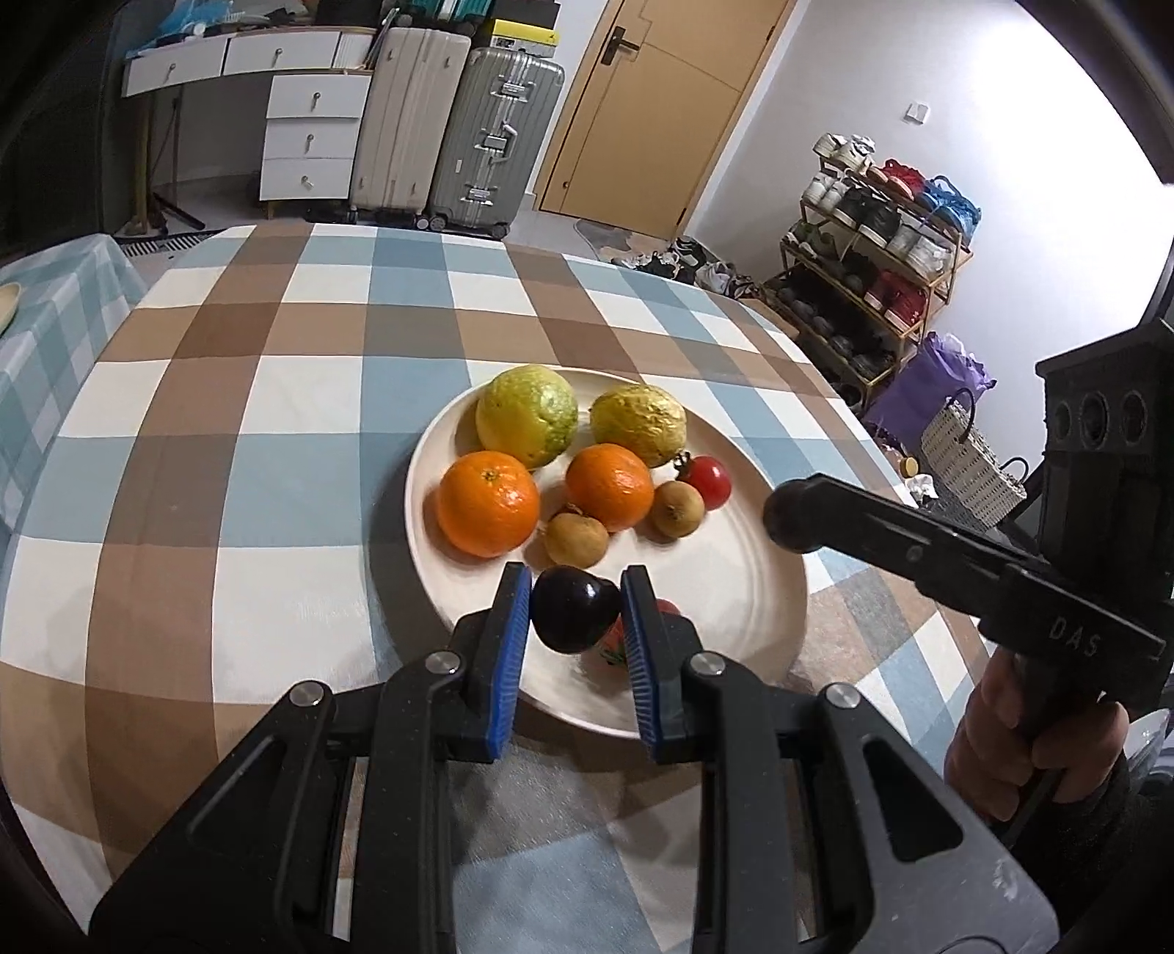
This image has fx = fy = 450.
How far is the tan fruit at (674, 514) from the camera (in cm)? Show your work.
Real span: about 3.0 cm
Edges: (666, 535), (688, 484)
Apparent span = sqrt((688 - 666)^2 + (535 - 484)^2) = 56 px
Depth = focal length * real span / apparent span = 450 * 3.0 / 56 = 24.1 cm
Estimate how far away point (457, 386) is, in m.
0.289
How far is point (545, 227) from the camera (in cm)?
211.0
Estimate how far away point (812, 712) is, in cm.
6.4
